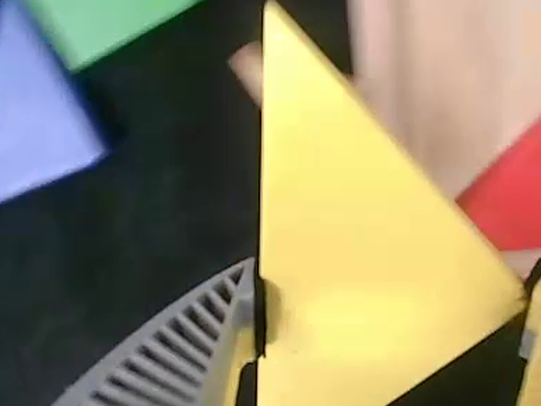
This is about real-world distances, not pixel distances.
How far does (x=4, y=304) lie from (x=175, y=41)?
0.332ft

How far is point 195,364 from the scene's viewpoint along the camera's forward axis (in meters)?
0.101

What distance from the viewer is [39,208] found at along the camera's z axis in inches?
7.35

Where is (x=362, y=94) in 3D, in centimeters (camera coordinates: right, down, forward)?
(2.3, -2.8, 16.0)

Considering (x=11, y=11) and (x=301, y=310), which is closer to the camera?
(x=301, y=310)

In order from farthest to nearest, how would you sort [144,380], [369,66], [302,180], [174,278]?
[174,278], [369,66], [302,180], [144,380]

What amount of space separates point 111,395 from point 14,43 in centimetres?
10.5

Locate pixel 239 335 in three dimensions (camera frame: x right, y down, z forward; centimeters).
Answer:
(-0.5, 2.3, 11.1)

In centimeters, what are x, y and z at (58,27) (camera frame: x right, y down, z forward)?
(-5.1, -4.2, 15.4)

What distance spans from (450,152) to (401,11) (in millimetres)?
41

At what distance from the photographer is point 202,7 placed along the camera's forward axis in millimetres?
158

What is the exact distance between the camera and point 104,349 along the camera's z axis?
208mm

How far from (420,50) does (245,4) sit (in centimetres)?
4.5

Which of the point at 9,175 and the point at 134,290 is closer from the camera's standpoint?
the point at 9,175

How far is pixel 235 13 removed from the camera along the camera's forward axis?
0.159 m

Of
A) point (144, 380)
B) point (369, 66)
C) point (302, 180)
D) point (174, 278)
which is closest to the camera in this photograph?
point (144, 380)

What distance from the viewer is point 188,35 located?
0.162 m

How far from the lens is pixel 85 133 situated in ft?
0.545

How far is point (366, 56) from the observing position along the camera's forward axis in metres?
0.155

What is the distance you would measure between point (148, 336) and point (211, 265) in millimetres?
87

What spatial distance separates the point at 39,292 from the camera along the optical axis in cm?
20.0

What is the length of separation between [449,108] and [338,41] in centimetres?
3.4

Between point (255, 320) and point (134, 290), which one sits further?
point (134, 290)
